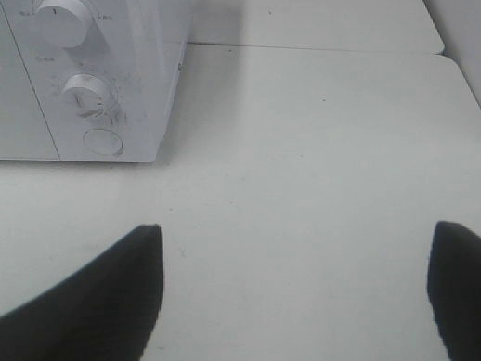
Lining up with the microwave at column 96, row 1 — what's the left/right and up/down move for the gripper, in mm?
Answer: 148mm to the left, 41mm up.
For alignment with the round control at column 62, row 17, would you move the gripper left or right?
Answer: Left.
Work out how far the gripper fingertips are from the round button at column 104, row 142. Measure in mm.
Answer: Around 390mm.
Looking through the wrist camera, do I go up or down to face the round control at column 62, row 17 head-on?
Answer: Up.
Would a 200mm advance of the TCP along its approach vector fall short of the round control at column 62, row 17?
Answer: Yep.
